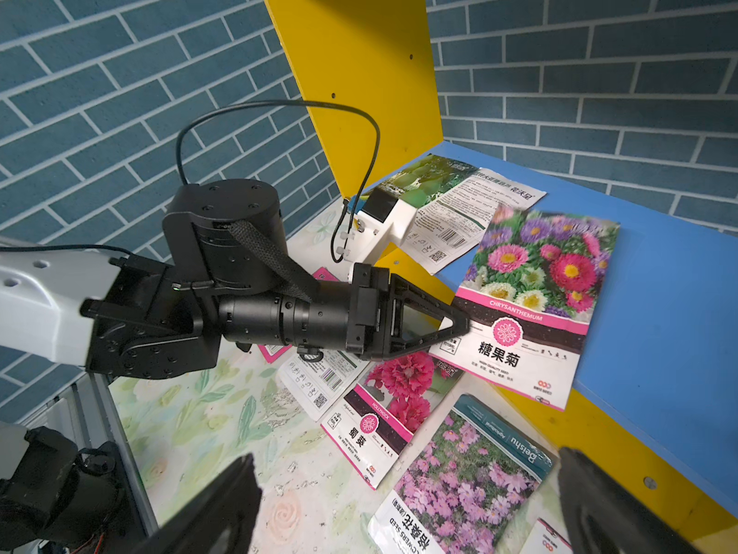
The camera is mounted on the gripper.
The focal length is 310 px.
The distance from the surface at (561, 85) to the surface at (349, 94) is 327 millimeters.
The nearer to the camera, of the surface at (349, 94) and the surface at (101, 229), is the surface at (349, 94).
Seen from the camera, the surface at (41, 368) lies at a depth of 597 millimeters.
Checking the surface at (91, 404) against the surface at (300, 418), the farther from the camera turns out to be the surface at (91, 404).
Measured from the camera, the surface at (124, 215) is 610 millimeters away.
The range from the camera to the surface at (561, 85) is 463 millimeters.
